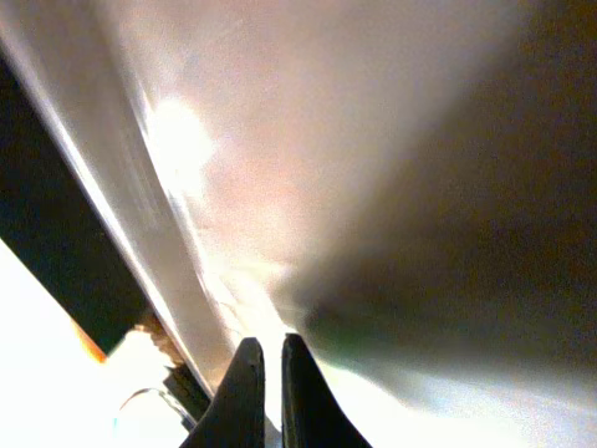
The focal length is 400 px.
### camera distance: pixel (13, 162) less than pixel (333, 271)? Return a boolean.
false

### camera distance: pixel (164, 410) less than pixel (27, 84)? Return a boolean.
false

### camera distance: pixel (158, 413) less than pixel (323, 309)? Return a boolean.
false

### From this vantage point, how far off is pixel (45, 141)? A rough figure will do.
154 mm

